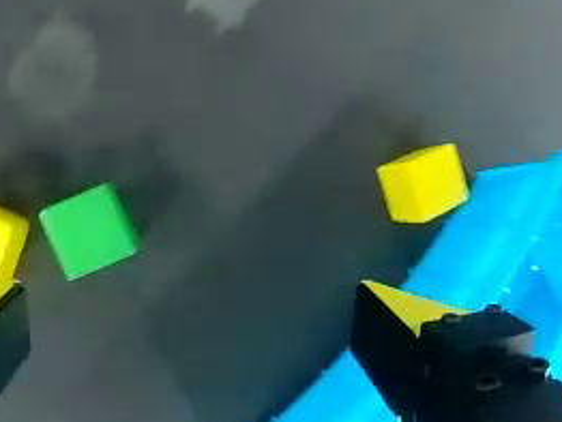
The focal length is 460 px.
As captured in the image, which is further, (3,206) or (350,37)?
(350,37)

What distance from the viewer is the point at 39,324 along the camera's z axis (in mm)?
182

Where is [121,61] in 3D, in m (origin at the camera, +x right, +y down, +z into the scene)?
(-0.072, -0.067, 0.189)

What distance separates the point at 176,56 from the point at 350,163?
0.097m

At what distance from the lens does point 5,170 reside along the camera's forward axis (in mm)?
176

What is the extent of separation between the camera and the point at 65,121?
183mm

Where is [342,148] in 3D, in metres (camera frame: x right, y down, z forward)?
(0.030, -0.029, 0.218)

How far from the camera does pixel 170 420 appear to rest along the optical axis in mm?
200

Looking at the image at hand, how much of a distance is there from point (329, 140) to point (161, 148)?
0.259 feet

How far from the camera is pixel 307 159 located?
0.699 ft

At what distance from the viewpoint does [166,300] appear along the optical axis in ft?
0.647

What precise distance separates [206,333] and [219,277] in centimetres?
2.7

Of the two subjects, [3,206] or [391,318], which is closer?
[391,318]

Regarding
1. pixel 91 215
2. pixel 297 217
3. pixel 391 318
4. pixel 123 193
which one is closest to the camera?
pixel 391 318

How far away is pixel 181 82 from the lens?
19.6cm

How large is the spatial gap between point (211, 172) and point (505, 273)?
0.444 feet

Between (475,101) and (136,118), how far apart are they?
0.186 metres

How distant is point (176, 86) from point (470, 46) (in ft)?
0.565

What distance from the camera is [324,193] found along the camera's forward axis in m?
0.216

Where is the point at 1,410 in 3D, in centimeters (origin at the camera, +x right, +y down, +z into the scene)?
(-13.0, 10.6, 17.7)

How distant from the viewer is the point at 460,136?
0.237m

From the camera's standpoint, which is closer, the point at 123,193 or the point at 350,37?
the point at 123,193

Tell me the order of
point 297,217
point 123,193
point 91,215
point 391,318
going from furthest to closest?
point 297,217
point 123,193
point 91,215
point 391,318
